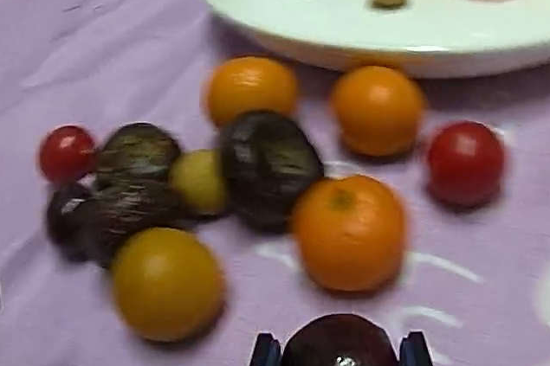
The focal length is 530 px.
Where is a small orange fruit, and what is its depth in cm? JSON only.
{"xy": [349, 222], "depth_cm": 16.2}
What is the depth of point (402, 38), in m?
0.265
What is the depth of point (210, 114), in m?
0.216
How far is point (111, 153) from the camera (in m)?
0.205
